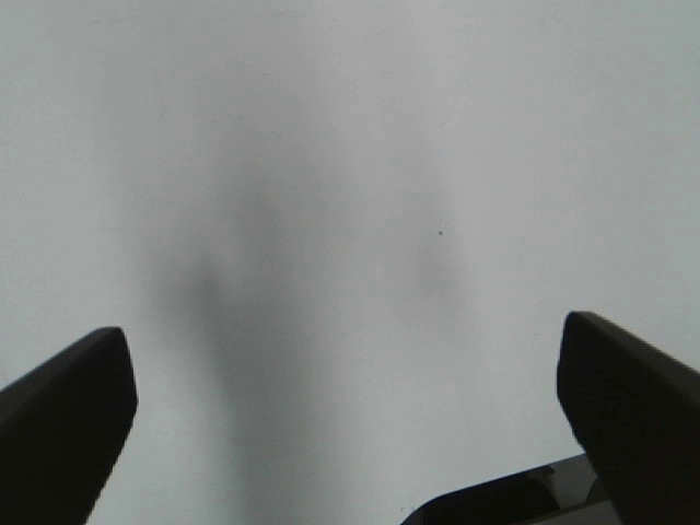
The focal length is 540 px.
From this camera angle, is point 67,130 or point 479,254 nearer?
point 67,130

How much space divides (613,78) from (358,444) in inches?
10.28

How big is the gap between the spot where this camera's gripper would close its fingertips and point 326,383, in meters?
0.172

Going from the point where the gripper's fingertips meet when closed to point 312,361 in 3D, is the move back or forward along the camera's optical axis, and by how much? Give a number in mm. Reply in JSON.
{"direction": "forward", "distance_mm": 165}

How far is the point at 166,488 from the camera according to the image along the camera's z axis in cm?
26.8

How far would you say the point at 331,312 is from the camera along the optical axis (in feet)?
0.945

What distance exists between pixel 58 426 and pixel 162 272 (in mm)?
183

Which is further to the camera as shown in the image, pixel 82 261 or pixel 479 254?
pixel 479 254

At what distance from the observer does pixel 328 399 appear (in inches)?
11.29

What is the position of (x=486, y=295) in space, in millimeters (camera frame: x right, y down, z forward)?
(79, 33, 308)

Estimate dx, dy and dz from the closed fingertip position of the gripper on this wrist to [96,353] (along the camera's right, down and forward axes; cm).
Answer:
(-4.8, -0.9, -1.6)

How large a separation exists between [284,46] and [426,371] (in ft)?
0.627

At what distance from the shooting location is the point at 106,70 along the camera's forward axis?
26.6 centimetres

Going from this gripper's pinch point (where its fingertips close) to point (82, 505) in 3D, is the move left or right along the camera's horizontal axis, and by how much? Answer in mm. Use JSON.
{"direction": "left", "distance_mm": 49}

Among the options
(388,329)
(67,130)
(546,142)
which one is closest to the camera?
(67,130)

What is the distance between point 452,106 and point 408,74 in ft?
0.100

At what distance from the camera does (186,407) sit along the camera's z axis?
27.1 centimetres

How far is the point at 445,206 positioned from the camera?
0.995 ft

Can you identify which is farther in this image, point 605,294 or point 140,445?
point 605,294

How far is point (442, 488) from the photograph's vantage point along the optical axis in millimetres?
300

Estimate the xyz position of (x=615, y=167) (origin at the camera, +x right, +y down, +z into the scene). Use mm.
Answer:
(161, -43, 328)

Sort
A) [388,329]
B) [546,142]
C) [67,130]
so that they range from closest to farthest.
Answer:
[67,130], [388,329], [546,142]

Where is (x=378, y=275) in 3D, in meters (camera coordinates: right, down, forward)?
(0.017, 0.020, 0.294)

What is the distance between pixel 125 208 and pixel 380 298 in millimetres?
138

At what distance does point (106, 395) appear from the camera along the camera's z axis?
0.356 ft

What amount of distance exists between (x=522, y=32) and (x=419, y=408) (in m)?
0.223

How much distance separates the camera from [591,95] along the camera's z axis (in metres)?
0.325
